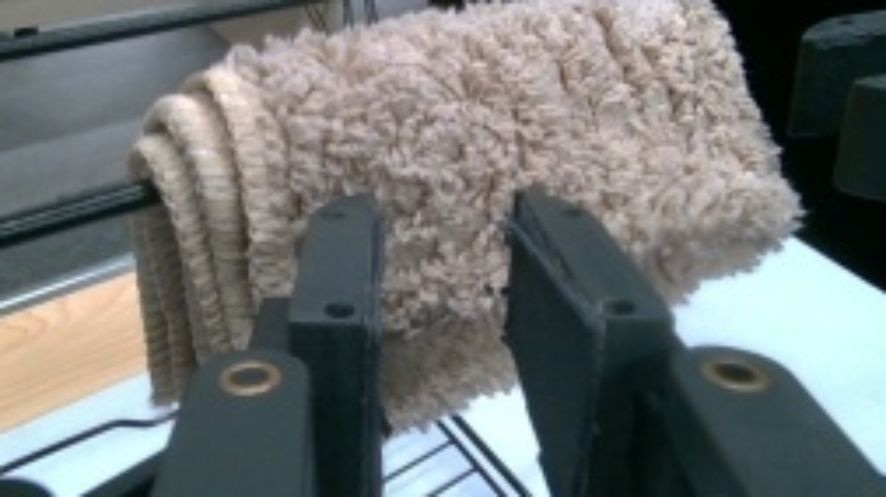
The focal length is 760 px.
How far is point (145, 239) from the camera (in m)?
0.11
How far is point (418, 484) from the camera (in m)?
0.38
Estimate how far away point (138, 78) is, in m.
1.86
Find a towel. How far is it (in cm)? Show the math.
Location: (464, 124)
Edges: (428, 8), (493, 395)
Size in pixels = √((493 - 428)² + (395 - 8)²) = 392 px
Actual size ≈ 7.1 cm
Distance = focal length · actual size / size in pixels = 760 · 7.1 / 392 = 13.8 cm
